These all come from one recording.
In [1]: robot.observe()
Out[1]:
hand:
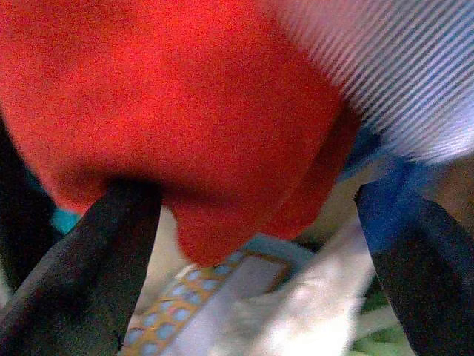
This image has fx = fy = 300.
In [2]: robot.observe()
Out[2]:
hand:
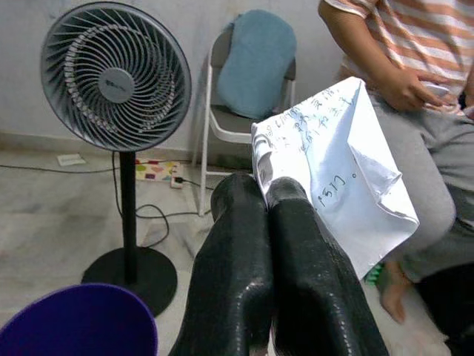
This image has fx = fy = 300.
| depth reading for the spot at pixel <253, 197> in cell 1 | 80 millimeters. |
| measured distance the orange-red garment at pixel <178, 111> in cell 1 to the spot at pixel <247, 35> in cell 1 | 23 millimeters. |
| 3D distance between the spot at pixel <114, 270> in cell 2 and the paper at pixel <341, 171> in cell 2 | 980 millimeters. |
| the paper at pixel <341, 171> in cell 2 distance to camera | 107 millimeters. |
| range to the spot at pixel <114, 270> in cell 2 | 944 millimeters. |
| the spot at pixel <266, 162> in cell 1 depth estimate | 77 millimeters. |
